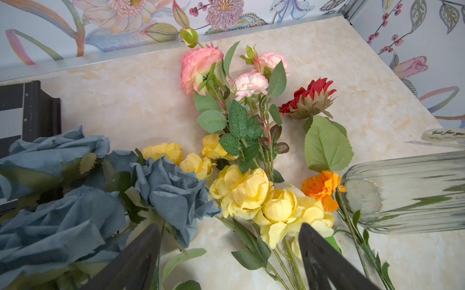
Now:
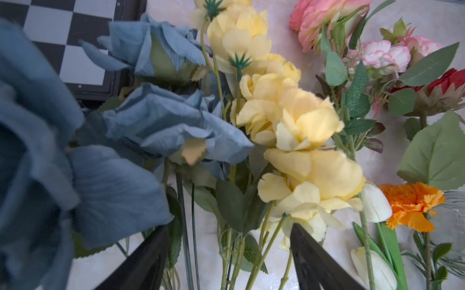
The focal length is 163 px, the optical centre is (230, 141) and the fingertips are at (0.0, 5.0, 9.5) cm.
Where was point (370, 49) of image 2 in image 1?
[238, 85]
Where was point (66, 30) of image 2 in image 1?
out of view
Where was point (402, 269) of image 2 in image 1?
[337, 245]
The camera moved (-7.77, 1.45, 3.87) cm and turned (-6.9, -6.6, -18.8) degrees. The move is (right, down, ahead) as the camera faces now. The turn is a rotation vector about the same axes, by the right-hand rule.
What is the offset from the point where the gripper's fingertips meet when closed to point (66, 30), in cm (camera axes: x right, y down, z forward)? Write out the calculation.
In image 1: out of view, so can't triangulate
Depth ≈ 15.6 cm
Right of the camera ≈ -15.7 cm
Down from the camera ≈ -9.9 cm
Offset = (right, down, depth) − fingertips = (-15.7, -9.9, 15.6) − (0.0, 5.0, 9.5) = (-15.7, -14.9, 6.1) cm
Between the fingers? no
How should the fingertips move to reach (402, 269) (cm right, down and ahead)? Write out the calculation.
In image 1: (337, 245)
Lens distortion: small
With the camera's turn undone = (337, 245) rotated by (6.9, 6.6, 18.8) degrees = (318, 256)
Disparity in x = 318 − 402 = -84 px
Pixels from centre = 318 − 230 = 88 px
Depth = (focal length × move right − pixels from centre × move ahead) ÷ disparity = (163 × (-7.77) − 88 × 3.87) ÷ (-84) = (-1266.51 − 340.56) ÷ (-84) = -1607.07 ÷ (-84) = 19.1 cm
Right of the camera ≈ 20.2 cm
Down from the camera ≈ 14.0 cm
Offset = (right, down, depth) − fingertips = (20.2, 14.0, 19.1) − (0.0, 5.0, 9.5) = (20.2, 9.0, 9.6) cm
Between the fingers? no
